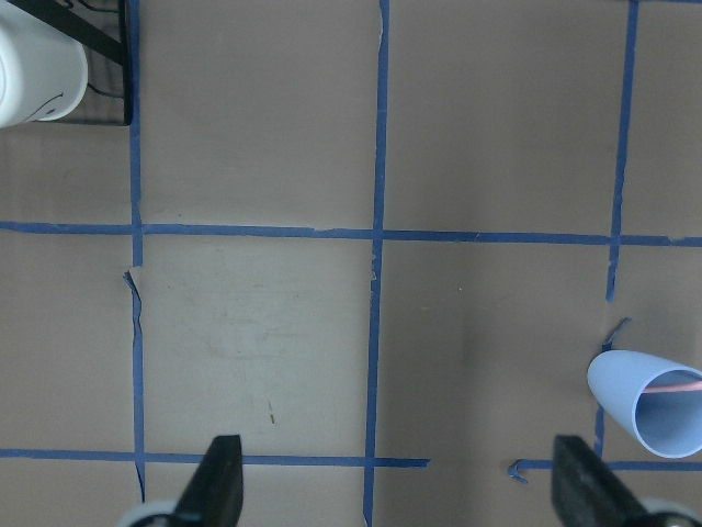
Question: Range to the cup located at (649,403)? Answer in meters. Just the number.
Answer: 0.499

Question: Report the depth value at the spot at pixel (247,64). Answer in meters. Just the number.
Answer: 0.494

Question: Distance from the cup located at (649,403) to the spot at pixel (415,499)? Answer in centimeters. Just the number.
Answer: 25.6

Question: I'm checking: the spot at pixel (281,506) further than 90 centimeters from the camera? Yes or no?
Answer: no

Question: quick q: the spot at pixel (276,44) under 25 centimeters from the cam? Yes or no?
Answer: no

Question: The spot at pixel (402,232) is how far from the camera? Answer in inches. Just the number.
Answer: 20.2

